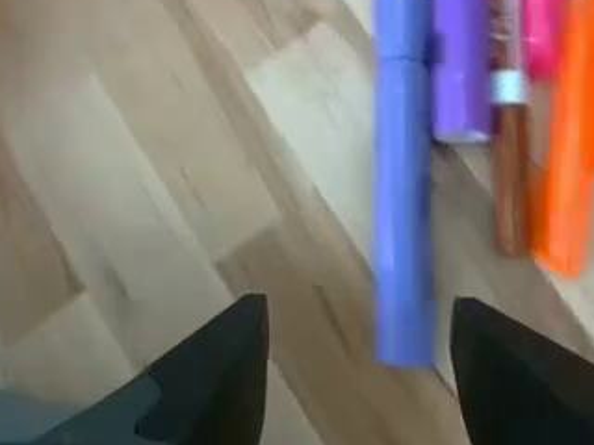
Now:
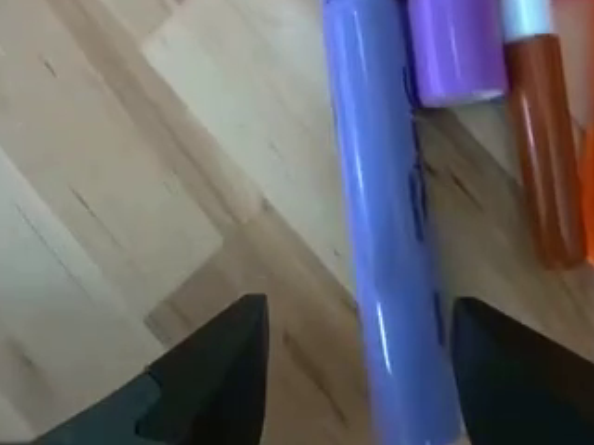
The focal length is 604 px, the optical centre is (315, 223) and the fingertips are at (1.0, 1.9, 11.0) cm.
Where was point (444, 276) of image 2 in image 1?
[435, 260]
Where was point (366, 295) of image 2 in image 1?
[380, 269]
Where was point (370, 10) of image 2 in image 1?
[408, 72]
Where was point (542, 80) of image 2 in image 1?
[514, 135]
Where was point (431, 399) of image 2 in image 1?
[415, 336]
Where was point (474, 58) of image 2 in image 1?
[471, 111]
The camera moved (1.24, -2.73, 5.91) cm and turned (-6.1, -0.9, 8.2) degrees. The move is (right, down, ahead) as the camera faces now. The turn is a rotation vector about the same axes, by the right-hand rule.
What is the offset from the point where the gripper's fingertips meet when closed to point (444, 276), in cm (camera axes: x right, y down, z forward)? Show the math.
Same point in image 1: (435, 260)
Lens distortion: small
Corrected for the turn = (435, 260) rotated by (6.1, 0.9, -8.2) degrees = (444, 178)
Disparity in y = 178 - 276 = -98 px
Pixels from centre = 178 - 223 = -45 px
Depth = (focal length * move down - pixels from centre * move ahead) / disparity = (604 * (-2.73) - (-45) * 5.91) / (-98) = (-1648.92 - (-265.95)) / (-98) = -1382.97 / (-98) = 14.1 cm
Right of the camera = (x - centre x) * depth / focal length = (444 - 315) * 14.1 / 604 = 3.0 cm
Down from the camera = (y - centre y) * depth / focal length = (276 - 223) * 14.1 / 604 = 1.2 cm
Offset = (right, down, depth) - fingertips = (3.0, 1.2, 14.1) - (1.0, 1.9, 11.0) = (2.0, -0.7, 3.1) cm
Between the fingers? no
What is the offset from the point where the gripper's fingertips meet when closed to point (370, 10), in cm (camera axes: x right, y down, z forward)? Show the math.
Same point in image 1: (408, 72)
Lens distortion: small
Corrected for the turn = (408, 72) rotated by (6.1, 0.9, -8.2) degrees = (393, -12)
Disparity in x = 393 - 370 = 23 px
Pixels from centre = 393 - 315 = 78 px
Depth = (focal length * move right - pixels from centre * move ahead) / disparity = (604 * 1.24 - 78 * 5.91) / 23 = (748.96 - 460.98) / 23 = 287.98 / 23 = 12.5 cm
Right of the camera = (x - centre x) * depth / focal length = (370 - 315) * 12.5 / 604 = 1.1 cm
Down from the camera = (y - centre y) * depth / focal length = (10 - 223) * 12.5 / 604 = -4.4 cm
Offset = (right, down, depth) - fingertips = (1.1, -4.4, 12.5) - (1.0, 1.9, 11.0) = (0.1, -6.3, 1.5) cm
Between the fingers? no
